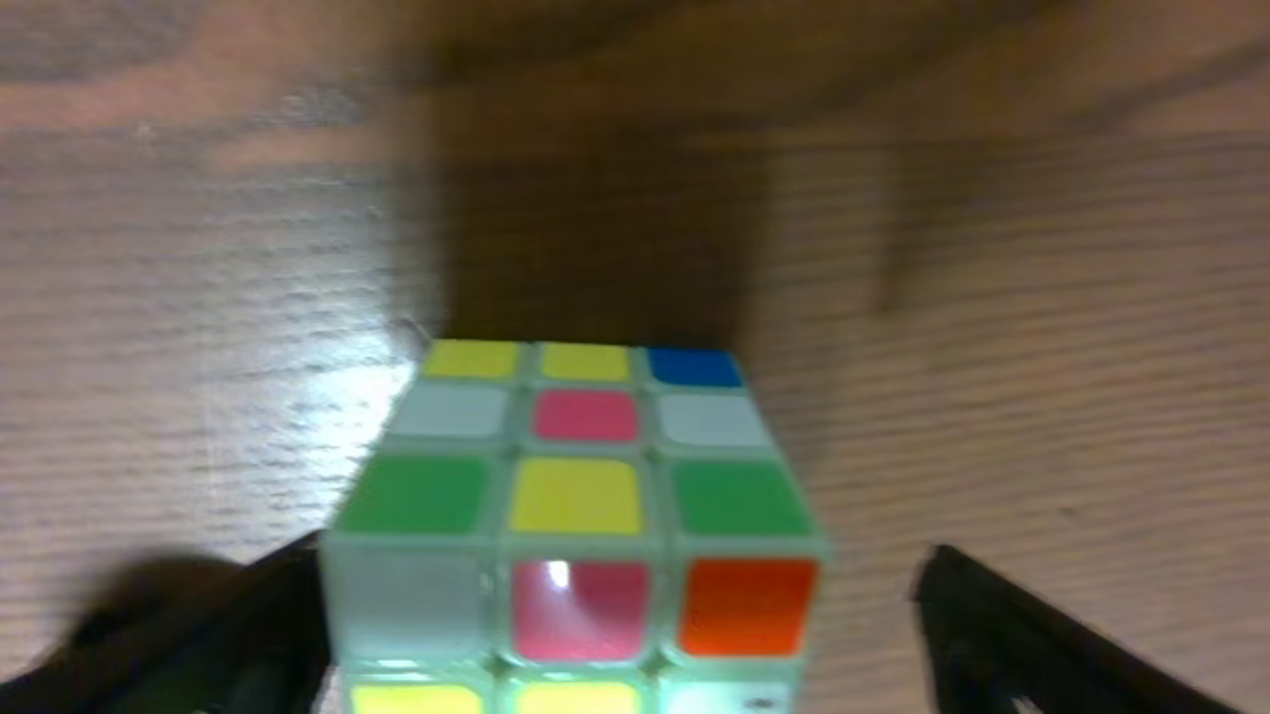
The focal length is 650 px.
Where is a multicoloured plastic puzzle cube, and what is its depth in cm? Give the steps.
Location: (576, 548)
Endpoints: (330, 527), (816, 527)
Apparent size = 816 - 330 = 486 px
Real size ≈ 5.3 cm
Distance = focal length · real size / apparent size = 650 · 5.3 / 486 = 7.1 cm
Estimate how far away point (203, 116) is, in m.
0.100
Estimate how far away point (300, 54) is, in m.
0.098
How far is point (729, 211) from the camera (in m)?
0.111
